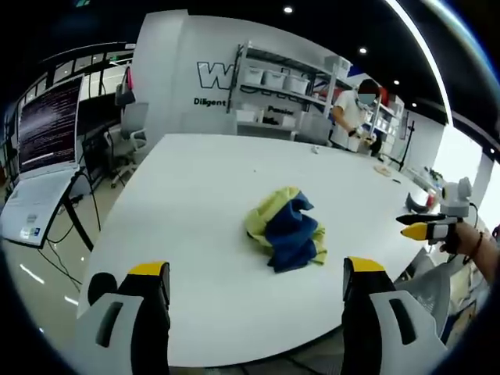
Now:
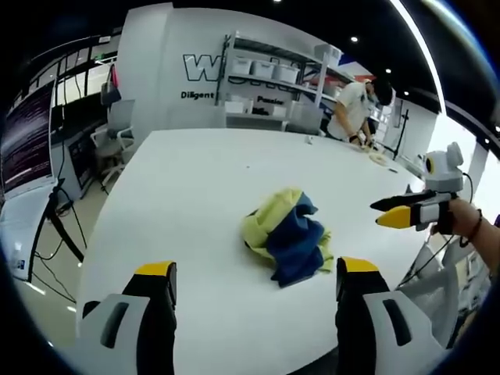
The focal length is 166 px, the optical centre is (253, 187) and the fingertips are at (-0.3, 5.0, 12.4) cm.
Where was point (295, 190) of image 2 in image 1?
[293, 188]
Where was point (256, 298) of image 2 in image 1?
[253, 281]
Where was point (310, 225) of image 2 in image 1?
[304, 219]
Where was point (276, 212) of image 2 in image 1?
[274, 205]
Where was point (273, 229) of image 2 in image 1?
[270, 219]
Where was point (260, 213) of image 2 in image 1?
[261, 206]
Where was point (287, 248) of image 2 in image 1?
[283, 236]
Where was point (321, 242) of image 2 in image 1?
[315, 236]
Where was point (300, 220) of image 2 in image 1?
[295, 213]
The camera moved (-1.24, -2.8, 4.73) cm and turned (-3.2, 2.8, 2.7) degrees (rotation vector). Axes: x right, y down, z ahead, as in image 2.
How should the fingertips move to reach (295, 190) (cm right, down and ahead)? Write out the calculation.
Same point in image 1: (293, 188)
Lens distortion: small
Without the rotation = (293, 188) rotated by (3.2, -2.8, -2.7) degrees = (284, 177)
Parallax in y = 177 - 190 = -13 px
Pixels from centre = 177 - 187 = -10 px
Depth = (focal length * move down - pixels from centre * move ahead) / parallax = (166 * (-2.8) - (-10) * 4.73) / (-13) = (-464.8 - (-47.3)) / (-13) = -417.5 / (-13) = 32.1 cm
Right of the camera: about 8.3 cm
Down from the camera: about 0.6 cm
From the fingertips = (right, down, depth) - fingertips = (8.3, 0.6, 32.1) - (-0.3, 5.0, 12.4) = (8.6, -4.4, 19.7) cm
Would the fingertips close on that exact spot? no
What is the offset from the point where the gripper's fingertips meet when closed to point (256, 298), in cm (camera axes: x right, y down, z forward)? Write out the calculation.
Same point in image 1: (253, 281)
Lens distortion: too large to triangulate
Estimated depth: about 22.7 cm
Right of the camera: about 0.5 cm
Down from the camera: about 18.2 cm
From the fingertips = (right, down, depth) - fingertips = (0.5, 18.2, 22.7) - (-0.3, 5.0, 12.4) = (0.8, 13.2, 10.3) cm
Would the fingertips close on that exact spot? no
